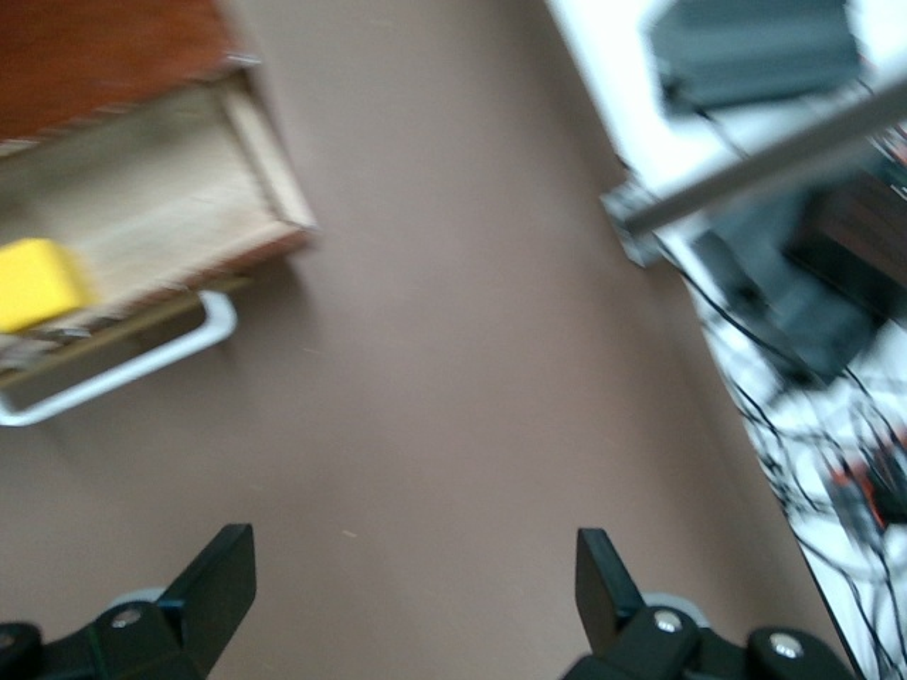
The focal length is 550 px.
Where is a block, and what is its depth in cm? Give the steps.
Location: (41, 284)
Opposite edges: (21, 240), (51, 319)
Span in pixels = √((51 − 21)² + (319 − 240)²) = 85 px
Physical span ≈ 5.7 cm
Distance = focal length × physical span ÷ span in pixels = 550 × 5.7 ÷ 85 = 36.9 cm
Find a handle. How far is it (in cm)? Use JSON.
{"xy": [129, 371], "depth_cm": 50.5}
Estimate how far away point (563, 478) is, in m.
0.60
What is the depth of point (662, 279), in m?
0.63
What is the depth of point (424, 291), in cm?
57.7
